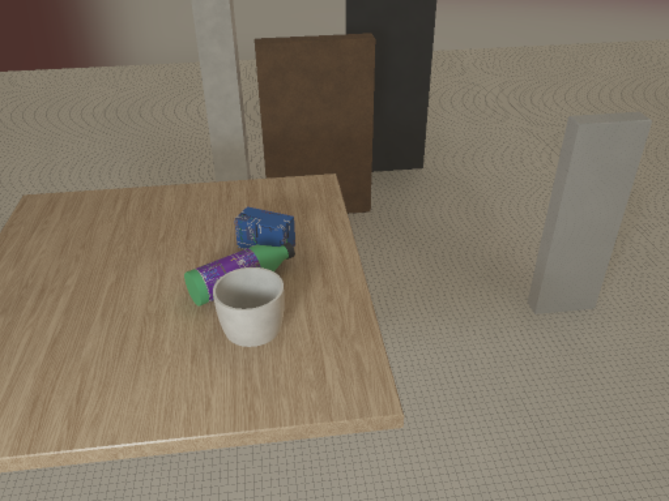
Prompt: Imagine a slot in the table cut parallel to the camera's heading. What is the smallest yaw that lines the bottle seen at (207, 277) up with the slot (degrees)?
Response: 54°.

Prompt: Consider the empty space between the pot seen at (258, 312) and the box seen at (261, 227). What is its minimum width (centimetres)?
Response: 14.5 centimeters.

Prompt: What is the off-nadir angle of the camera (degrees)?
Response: 55°.

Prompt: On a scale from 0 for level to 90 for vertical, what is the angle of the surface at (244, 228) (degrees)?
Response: 89°.

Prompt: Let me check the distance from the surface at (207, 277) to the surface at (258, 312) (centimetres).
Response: 15.3 centimeters.

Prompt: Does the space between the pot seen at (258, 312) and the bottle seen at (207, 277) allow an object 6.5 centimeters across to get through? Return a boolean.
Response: False

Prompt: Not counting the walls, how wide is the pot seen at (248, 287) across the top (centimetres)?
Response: 10.3 centimeters.

